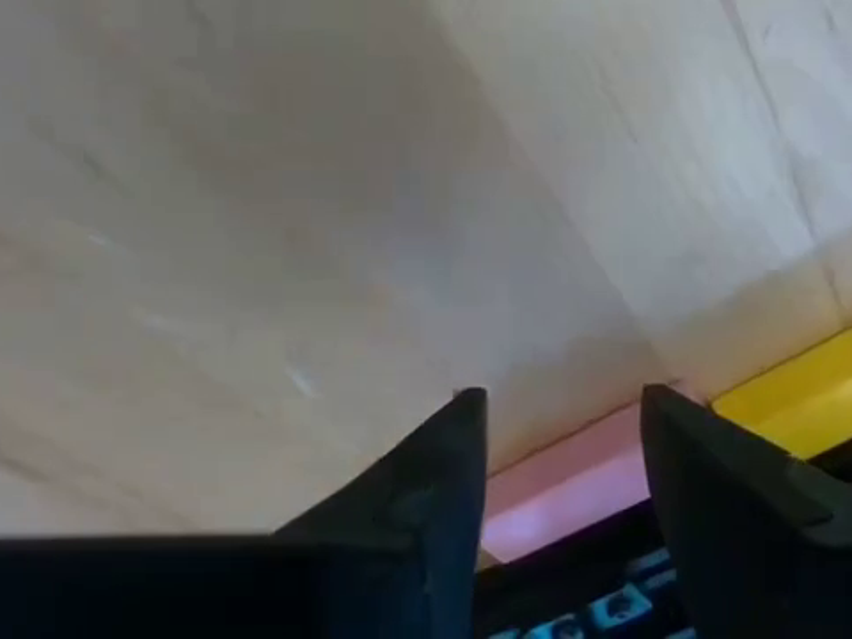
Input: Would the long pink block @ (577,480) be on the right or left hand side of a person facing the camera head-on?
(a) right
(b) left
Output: (b)
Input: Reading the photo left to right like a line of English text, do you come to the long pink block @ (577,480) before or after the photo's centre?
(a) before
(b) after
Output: (b)
